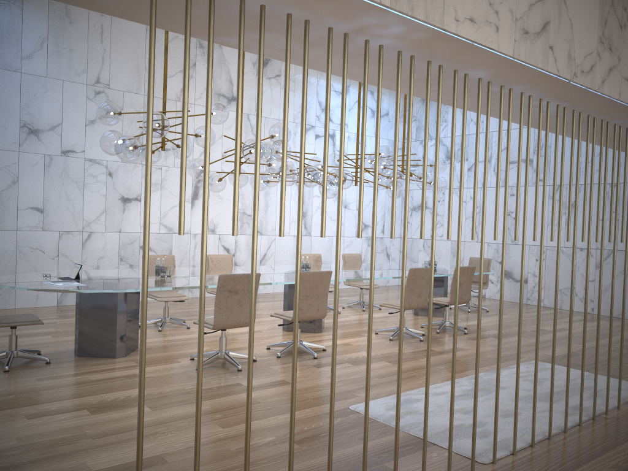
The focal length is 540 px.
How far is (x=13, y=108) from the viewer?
8.56 meters

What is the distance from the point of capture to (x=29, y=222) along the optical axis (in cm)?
876

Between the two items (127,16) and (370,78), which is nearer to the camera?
(127,16)

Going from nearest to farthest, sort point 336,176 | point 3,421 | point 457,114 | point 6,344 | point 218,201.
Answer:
1. point 3,421
2. point 6,344
3. point 336,176
4. point 218,201
5. point 457,114

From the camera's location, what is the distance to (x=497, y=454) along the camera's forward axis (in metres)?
3.69

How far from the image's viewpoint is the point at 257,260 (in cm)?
1154

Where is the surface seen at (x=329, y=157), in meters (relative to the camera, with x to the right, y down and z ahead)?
(0.25, -1.28, 8.94)

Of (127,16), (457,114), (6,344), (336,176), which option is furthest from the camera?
(457,114)

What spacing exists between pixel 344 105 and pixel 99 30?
8248 mm

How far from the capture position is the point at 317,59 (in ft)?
10.5

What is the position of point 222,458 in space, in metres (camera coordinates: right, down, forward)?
(-0.59, 1.43, 3.50)

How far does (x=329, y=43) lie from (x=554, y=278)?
993 cm

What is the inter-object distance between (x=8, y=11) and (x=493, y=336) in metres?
8.87

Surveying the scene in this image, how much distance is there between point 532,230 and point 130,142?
342 inches

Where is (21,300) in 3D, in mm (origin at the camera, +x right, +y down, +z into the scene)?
(-4700, 1039, 8730)

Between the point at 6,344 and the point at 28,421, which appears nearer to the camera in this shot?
the point at 28,421

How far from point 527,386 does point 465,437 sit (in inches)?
66.6

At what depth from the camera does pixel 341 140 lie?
262 cm

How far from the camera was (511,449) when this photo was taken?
3.77 metres

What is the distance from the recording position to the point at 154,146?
6934 millimetres

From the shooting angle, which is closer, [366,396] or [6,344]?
[366,396]

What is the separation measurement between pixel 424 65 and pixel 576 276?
29.2ft

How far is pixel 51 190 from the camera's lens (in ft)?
29.3
